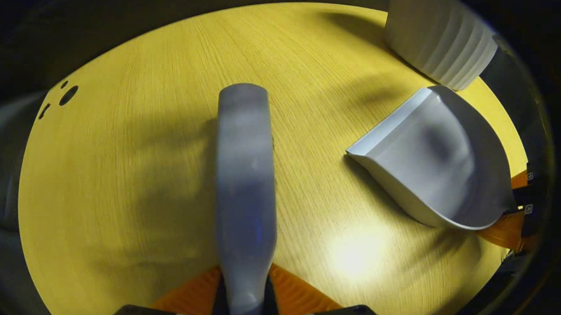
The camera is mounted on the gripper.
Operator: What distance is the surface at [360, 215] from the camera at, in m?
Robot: 0.162 metres.
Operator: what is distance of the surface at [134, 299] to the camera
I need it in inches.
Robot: 4.0 inches.
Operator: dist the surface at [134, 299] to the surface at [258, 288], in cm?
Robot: 13.6 centimetres.
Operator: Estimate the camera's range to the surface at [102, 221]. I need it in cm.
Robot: 13.1 centimetres.
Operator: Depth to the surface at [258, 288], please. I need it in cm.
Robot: 8.6 centimetres.
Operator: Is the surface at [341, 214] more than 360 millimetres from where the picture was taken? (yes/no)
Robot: No.
